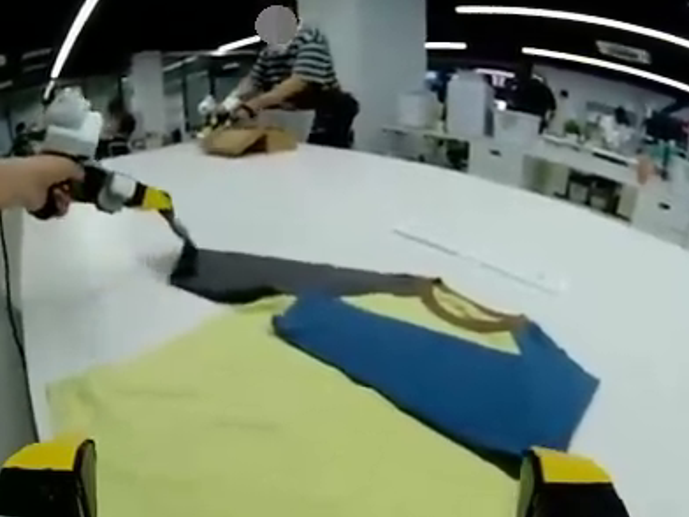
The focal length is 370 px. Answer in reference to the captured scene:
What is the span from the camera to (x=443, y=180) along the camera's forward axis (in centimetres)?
100.9

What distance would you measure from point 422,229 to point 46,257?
2.222ft

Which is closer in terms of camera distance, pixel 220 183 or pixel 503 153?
pixel 220 183

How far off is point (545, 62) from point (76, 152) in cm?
578.9

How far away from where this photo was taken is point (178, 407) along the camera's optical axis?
10.18 inches

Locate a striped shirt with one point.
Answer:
(290, 62)

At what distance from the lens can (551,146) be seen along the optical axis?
7.831ft

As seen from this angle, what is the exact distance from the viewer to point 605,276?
1.667ft

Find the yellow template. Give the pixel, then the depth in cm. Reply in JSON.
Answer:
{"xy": [282, 502], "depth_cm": 19.4}

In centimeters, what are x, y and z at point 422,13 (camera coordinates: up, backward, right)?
(257.4, -326.5, 89.3)

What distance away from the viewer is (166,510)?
17.6 cm

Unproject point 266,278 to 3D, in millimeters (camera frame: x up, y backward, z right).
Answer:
(-25, -454, -96)

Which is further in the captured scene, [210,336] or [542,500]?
[210,336]

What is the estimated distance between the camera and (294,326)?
0.356 m

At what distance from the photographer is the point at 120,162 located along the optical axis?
4.483 feet

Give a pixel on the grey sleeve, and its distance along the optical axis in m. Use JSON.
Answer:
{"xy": [246, 276], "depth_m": 0.456}

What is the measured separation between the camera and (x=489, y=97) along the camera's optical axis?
236.2 centimetres

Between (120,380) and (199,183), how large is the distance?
74.4 cm

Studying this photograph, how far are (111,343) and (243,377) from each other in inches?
6.13

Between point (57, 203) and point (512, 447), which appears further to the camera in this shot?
point (57, 203)
